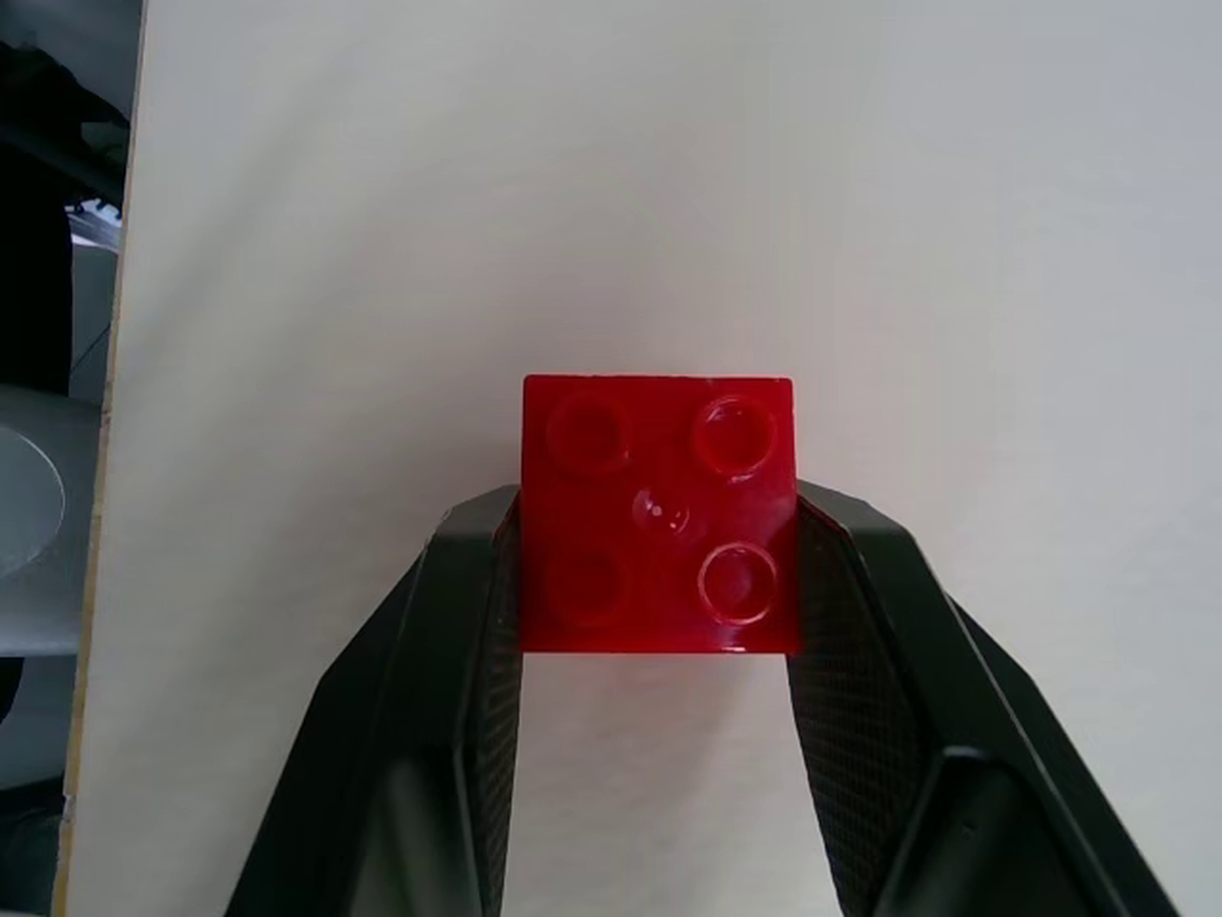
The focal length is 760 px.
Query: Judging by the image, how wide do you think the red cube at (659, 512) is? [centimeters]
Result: 3 centimeters.
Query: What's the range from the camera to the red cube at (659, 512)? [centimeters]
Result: 8 centimeters.
